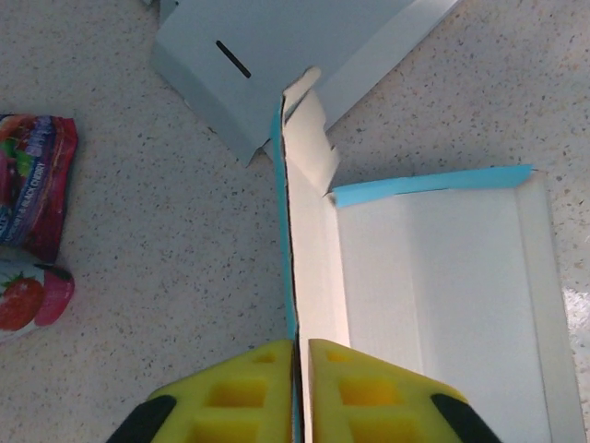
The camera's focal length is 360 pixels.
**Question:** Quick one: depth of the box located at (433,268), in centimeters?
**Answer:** The box located at (433,268) sits 26.2 cm from the camera.

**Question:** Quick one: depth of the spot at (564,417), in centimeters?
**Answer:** The spot at (564,417) sits 23.6 cm from the camera.

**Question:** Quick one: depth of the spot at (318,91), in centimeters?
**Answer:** The spot at (318,91) sits 26.9 cm from the camera.

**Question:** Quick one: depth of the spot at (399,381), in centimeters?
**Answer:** The spot at (399,381) sits 6.8 cm from the camera.

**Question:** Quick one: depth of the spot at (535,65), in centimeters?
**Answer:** The spot at (535,65) sits 25.9 cm from the camera.

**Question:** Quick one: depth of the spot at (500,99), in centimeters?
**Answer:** The spot at (500,99) sits 26.2 cm from the camera.

